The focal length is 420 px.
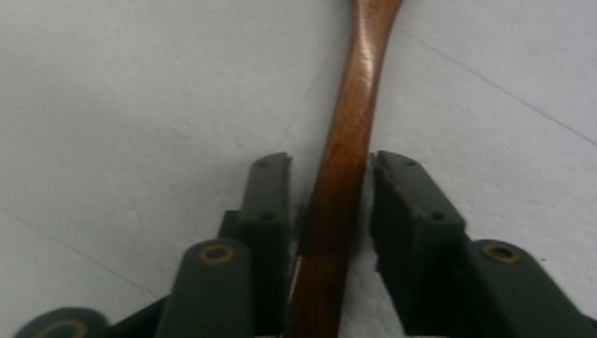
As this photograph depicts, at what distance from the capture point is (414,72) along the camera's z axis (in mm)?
109

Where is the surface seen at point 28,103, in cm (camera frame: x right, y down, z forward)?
(-7.0, -1.7, 10.7)

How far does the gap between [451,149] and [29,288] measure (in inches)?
4.60

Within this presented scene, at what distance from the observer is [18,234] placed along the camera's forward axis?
0.357 ft

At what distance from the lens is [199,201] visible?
4.32 inches

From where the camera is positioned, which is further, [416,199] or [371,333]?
[371,333]

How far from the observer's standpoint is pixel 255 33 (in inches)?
4.23

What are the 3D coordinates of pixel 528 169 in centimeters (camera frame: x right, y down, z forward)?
(6.1, 0.0, 11.1)

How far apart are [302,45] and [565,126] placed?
0.07m

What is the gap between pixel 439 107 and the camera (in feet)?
0.36

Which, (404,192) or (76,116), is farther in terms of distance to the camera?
(76,116)

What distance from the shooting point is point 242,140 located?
0.11m

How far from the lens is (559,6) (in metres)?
0.11

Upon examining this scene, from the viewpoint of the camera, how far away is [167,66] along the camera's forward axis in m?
0.11

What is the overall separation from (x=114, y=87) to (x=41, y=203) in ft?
0.12

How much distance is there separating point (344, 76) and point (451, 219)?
44mm

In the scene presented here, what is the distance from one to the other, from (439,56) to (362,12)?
32 millimetres

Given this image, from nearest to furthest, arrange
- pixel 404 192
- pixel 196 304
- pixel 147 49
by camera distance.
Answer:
1. pixel 196 304
2. pixel 404 192
3. pixel 147 49

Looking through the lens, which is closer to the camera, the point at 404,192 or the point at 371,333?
the point at 404,192

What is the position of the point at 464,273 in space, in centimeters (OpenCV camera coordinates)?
(2.6, 1.6, 6.6)

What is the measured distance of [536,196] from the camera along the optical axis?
4.40 inches

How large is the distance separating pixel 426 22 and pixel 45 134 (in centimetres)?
10.3

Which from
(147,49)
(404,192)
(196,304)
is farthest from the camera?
(147,49)
